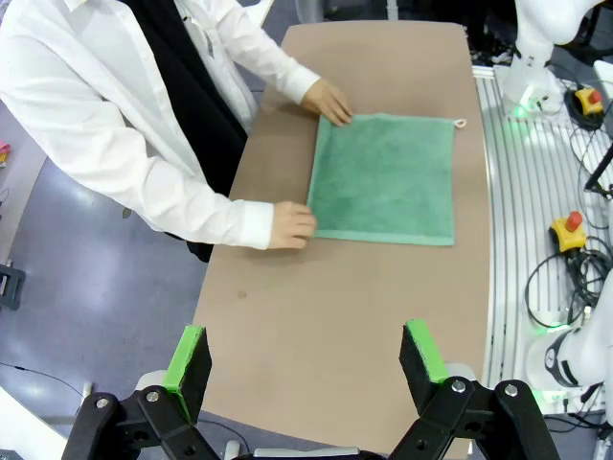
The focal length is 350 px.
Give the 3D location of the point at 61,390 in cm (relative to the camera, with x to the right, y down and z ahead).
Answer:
(-158.7, 100.2, 170.6)

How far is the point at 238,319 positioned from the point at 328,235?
25.6cm

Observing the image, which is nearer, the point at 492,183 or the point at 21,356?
the point at 492,183

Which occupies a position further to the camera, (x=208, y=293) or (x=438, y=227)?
(x=208, y=293)

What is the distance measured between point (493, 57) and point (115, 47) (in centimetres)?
224.9

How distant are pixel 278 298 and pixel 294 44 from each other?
821mm

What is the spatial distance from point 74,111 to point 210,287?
0.46m

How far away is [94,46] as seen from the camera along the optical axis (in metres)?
0.42

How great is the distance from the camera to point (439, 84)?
2.702 ft

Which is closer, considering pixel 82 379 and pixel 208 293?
pixel 208 293

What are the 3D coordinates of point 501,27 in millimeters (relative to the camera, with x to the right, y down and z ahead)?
(1276, -1362, 1714)

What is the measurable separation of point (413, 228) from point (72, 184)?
2.80 m

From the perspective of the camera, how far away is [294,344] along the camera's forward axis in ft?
2.14

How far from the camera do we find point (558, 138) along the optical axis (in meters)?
0.82

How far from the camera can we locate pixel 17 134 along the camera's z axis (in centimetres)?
325.7

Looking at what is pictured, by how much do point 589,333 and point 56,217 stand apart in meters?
3.15

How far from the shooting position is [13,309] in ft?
6.83

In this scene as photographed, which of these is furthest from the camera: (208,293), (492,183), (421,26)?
(421,26)

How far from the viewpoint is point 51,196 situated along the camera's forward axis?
245.2cm

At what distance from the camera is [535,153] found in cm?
82.6

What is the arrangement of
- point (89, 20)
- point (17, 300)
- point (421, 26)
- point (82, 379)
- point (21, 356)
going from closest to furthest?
point (89, 20) < point (421, 26) < point (82, 379) < point (21, 356) < point (17, 300)

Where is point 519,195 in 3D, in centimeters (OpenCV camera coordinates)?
(56.6, -10.7, 79.6)

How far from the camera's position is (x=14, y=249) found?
2357 millimetres
